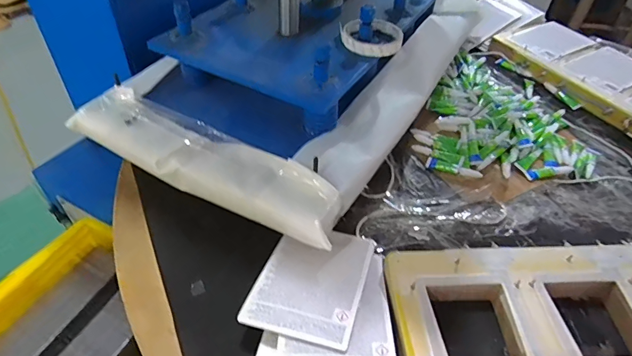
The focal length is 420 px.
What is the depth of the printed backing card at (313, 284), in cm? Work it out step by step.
Endpoints: (336, 231), (305, 341)
Physical span ≈ 13.2 cm
Span in pixels = √((336 − 305)² + (341 − 231)²) = 114 px
Depth = focal length × physical span ÷ span in pixels = 420 × 13.2 ÷ 114 = 48.6 cm
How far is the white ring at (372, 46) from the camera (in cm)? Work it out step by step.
Endpoints: (340, 36), (403, 36)
Physical span ≈ 9.5 cm
Span in pixels = 403 − 340 = 63 px
Depth = focal length × physical span ÷ span in pixels = 420 × 9.5 ÷ 63 = 63.3 cm
